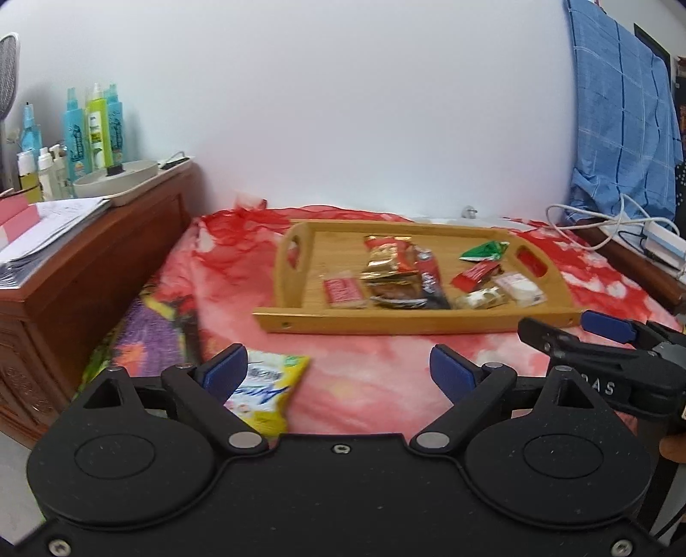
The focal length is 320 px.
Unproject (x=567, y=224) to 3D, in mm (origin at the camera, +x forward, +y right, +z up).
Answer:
(665, 581, 115)

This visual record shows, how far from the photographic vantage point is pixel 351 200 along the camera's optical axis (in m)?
0.702

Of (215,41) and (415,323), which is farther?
(215,41)

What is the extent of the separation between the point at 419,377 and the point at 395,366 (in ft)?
0.076

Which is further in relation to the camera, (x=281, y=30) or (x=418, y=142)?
(x=418, y=142)

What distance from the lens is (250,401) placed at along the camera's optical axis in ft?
0.679

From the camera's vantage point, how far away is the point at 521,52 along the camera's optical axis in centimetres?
52.4

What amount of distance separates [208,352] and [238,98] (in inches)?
21.20

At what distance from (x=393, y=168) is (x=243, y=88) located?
0.367 metres

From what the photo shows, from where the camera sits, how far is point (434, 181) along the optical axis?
687 mm

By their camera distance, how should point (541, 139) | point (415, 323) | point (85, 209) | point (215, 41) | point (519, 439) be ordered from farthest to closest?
point (541, 139) > point (215, 41) > point (85, 209) > point (415, 323) > point (519, 439)

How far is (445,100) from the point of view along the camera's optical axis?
0.595 m

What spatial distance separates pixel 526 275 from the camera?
389 mm

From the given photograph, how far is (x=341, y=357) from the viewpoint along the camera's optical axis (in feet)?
0.903

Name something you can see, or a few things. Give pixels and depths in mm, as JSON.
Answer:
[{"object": "yellow snack packet", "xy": [269, 393], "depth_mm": 213}, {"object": "white packet", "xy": [519, 289], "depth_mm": 330}, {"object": "red patterned bedspread", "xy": [377, 385], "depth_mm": 247}, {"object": "dark red bar", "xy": [431, 279], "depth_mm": 351}, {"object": "wooden tray", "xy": [299, 321], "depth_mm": 288}, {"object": "brown wooden cabinet", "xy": [86, 274], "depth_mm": 280}]

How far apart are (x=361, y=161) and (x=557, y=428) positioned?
2.175ft

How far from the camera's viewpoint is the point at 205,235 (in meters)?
0.512

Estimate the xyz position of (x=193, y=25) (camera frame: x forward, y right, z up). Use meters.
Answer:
(0.477, -0.313, 0.520)
